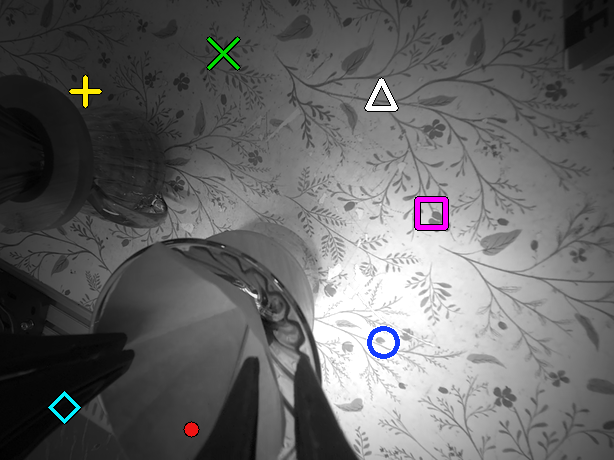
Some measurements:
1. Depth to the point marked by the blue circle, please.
266 mm
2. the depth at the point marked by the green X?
241 mm
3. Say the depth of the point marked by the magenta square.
248 mm
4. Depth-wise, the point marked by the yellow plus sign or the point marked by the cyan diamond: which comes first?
The point marked by the cyan diamond
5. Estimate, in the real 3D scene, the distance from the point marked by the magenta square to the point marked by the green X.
243 mm
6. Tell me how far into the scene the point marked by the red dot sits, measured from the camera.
119 mm
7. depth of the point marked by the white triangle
238 mm
